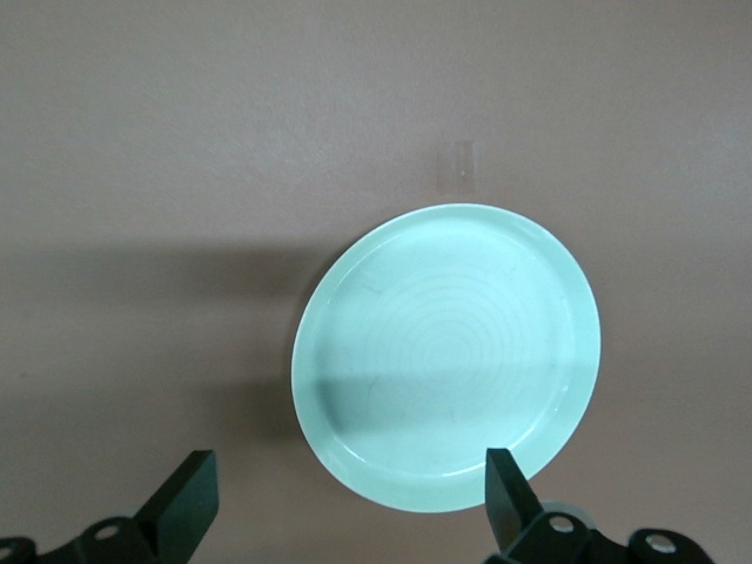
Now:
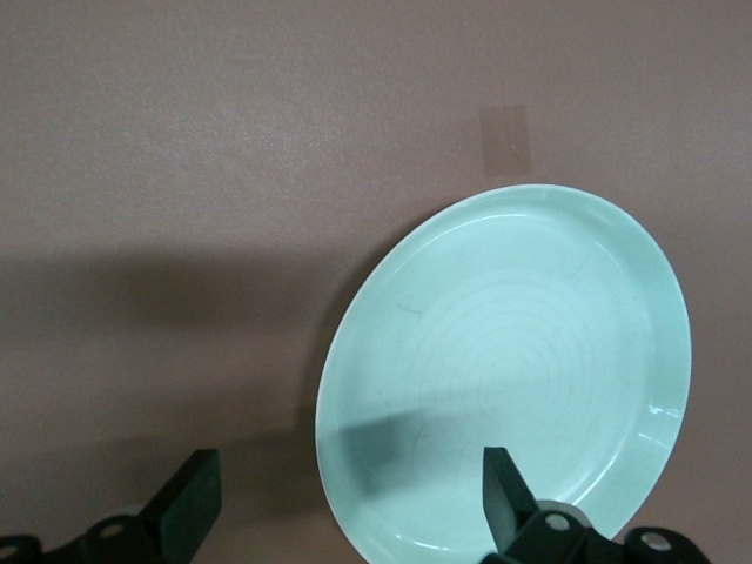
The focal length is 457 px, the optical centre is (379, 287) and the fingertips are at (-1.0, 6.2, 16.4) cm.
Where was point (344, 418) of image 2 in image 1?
[316, 369]
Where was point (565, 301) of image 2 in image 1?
[500, 294]
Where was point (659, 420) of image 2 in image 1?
[573, 397]
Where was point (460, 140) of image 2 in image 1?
[418, 166]
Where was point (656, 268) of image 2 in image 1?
[573, 276]
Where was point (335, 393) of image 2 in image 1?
[309, 348]
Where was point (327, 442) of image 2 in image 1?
[302, 385]
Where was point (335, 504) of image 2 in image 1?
[309, 435]
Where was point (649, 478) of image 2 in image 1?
[560, 441]
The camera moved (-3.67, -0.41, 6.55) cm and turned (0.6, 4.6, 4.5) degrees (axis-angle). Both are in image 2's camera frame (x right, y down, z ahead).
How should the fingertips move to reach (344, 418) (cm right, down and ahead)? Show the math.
Same point in image 1: (316, 369)
Lens distortion: small
Corrected for the turn = (316, 369) rotated by (-0.6, -4.6, -4.5) degrees = (285, 381)
Shift in x = 285 − 344 = -59 px
Pixels from centre = 285 − 379 = -94 px
Depth = (focal length × move right − pixels from centre × move ahead) ÷ shift = (457 × (-3.67) − (-94) × 6.55) ÷ (-59) = (-1677.19 − (-615.7)) ÷ (-59) = -1061.49 ÷ (-59) = 18.0 cm
Right of the camera = (x − centre x) × depth ÷ focal length = (344 − 379) × 18.0 ÷ 457 = -1.4 cm
Down from the camera = (y − centre y) × depth ÷ focal length = (418 − 287) × 18.0 ÷ 457 = 5.2 cm
From the fingertips = (right, down, depth) − fingertips = (-1.4, 5.2, 18.0) − (-1.0, 6.2, 16.4) = (-0.4, -1.0, 1.6) cm
Between the fingers? no
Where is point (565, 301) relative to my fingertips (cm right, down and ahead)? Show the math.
Same point in image 1: (500, 294)
Lens distortion: small
Corrected for the turn = (500, 294) rotated by (-0.6, -4.6, -4.5) degrees = (462, 291)
Shift in x = 462 − 565 = -103 px
Pixels from centre = 462 − 379 = 83 px
Depth = (focal length × move right − pixels from centre × move ahead) ÷ shift = (457 × (-3.67) − 83 × 6.55) ÷ (-103) = (-1677.19 − 543.65) ÷ (-103) = -2220.84 ÷ (-103) = 21.6 cm
Right of the camera = (x − centre x) × depth ÷ focal length = (565 − 379) × 21.6 ÷ 457 = 8.8 cm
Down from the camera = (y − centre y) × depth ÷ focal length = (301 − 287) × 21.6 ÷ 457 = 0.7 cm
From the fingertips = (right, down, depth) − fingertips = (8.8, 0.7, 21.6) − (-1.0, 6.2, 16.4) = (9.8, -5.5, 5.2) cm
Between the fingers? no
